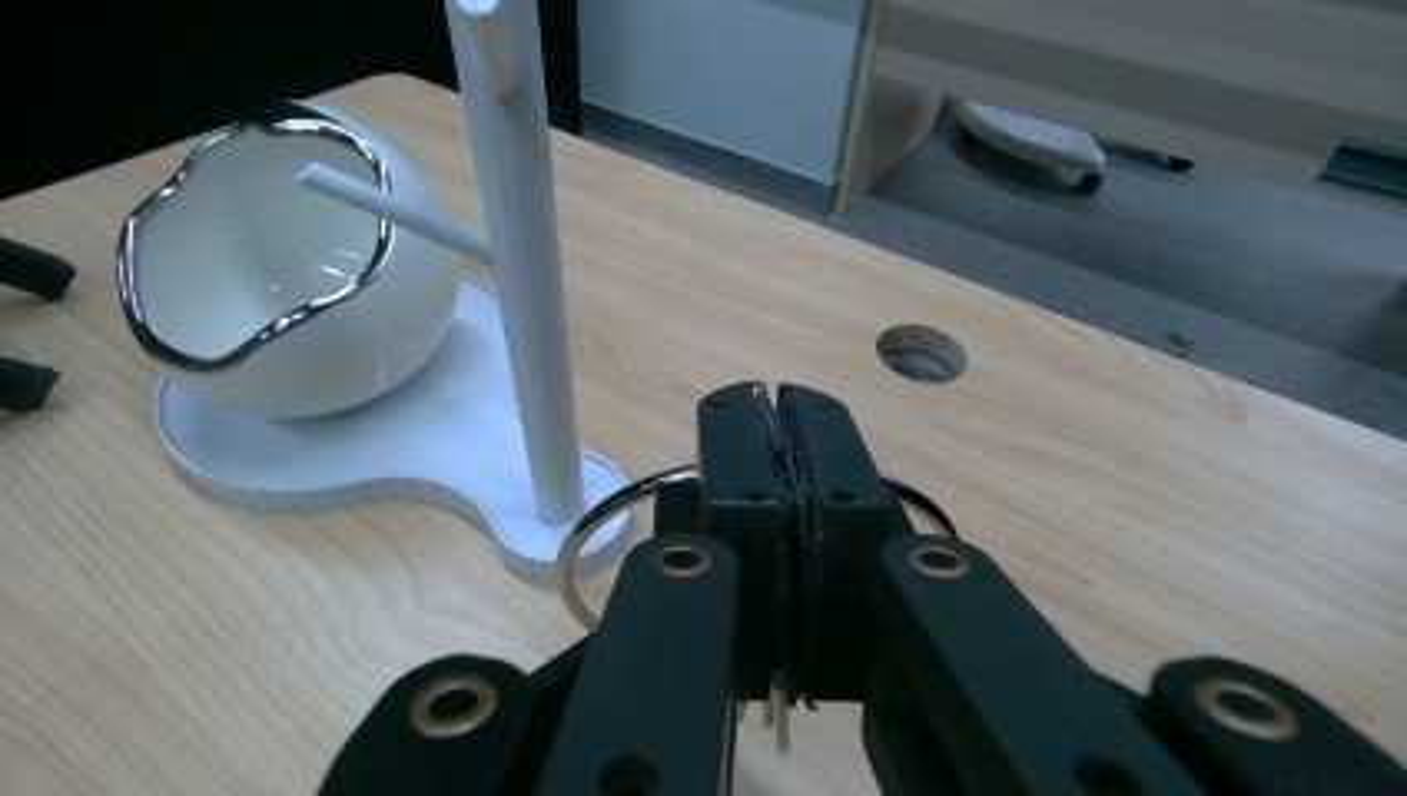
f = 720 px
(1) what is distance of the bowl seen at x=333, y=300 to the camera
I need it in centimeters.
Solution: 26.6 cm
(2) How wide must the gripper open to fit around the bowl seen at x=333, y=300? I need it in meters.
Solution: 0.124 m
